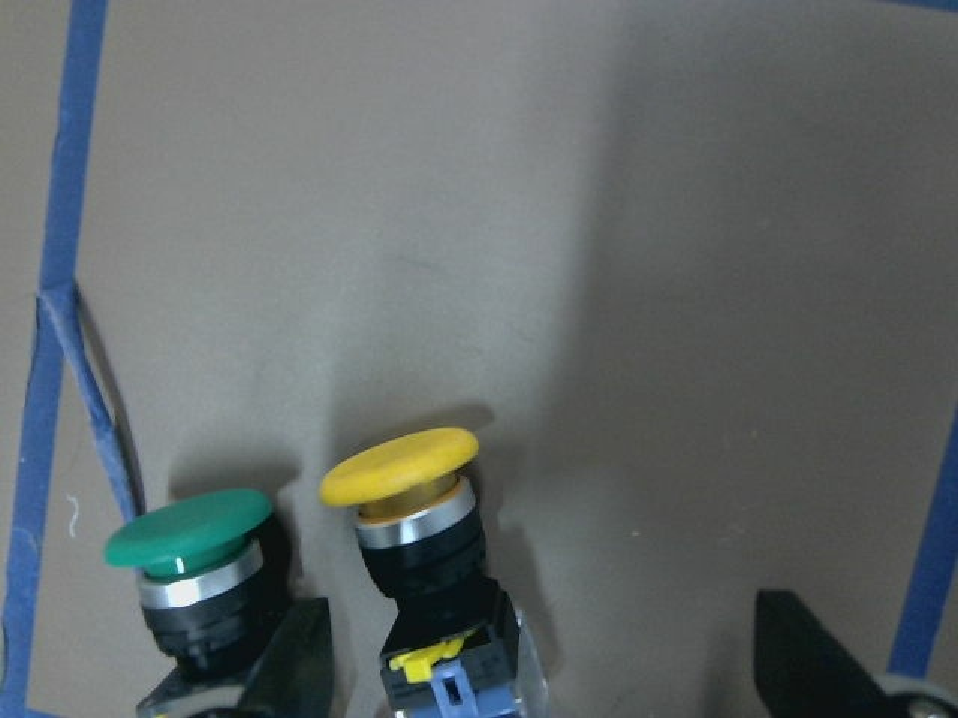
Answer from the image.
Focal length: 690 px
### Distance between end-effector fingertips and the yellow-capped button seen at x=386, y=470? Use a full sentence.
From the fingertips, the distance to the yellow-capped button seen at x=386, y=470 comes to 48 millimeters.

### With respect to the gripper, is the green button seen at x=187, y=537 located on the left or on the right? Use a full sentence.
Compared with the jaws, the green button seen at x=187, y=537 is off to the left.

